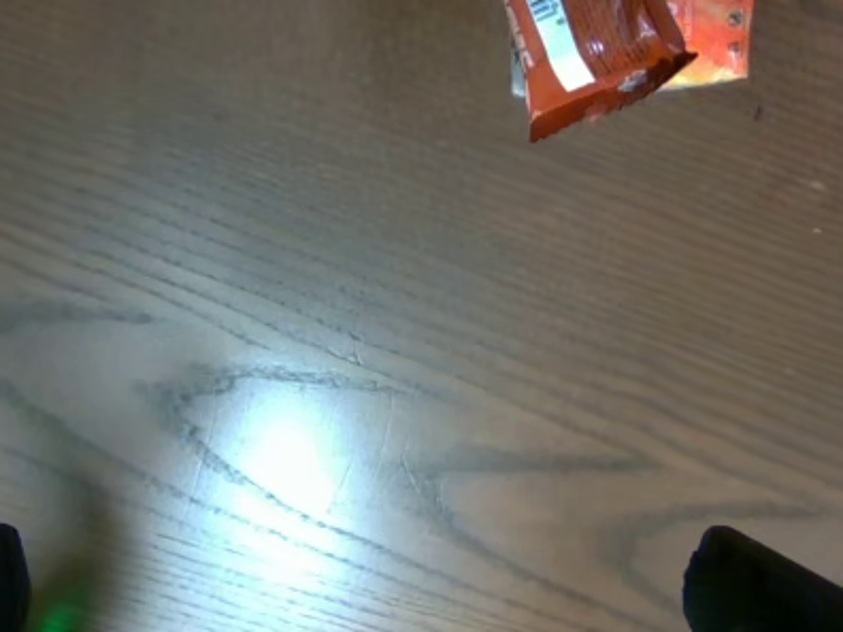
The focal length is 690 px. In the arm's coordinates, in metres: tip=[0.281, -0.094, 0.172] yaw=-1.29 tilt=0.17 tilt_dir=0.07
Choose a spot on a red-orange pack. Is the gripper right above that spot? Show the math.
Red-orange pack: pixel (601, 52)
Going straight down, the gripper lands at: (335, 272)
Offset right in the picture ~ 0.078 m
Offset up in the picture ~ 0.078 m
Picture right, in the arm's axes = (cos(yaw), sin(yaw)) = (cos(-1.29), sin(-1.29)) = (0.277, -0.961)
Picture up, in the arm's axes = (-sin(yaw), cos(yaw)) = (0.961, 0.277)
Move = offset right * picture right + offset up * picture up = 0.078 * (0.277, -0.961) + 0.078 * (0.961, 0.277) = (0.097, -0.053) m
Target = tip + move = (0.281, -0.094) + (0.097, -0.053) = (0.378, -0.147) m
Length of the move = sqrt(0.097**2 + (-0.053)**2) = 0.111 m
Lined up (within 0.02 m)? 0.111 >= 0.02, so no
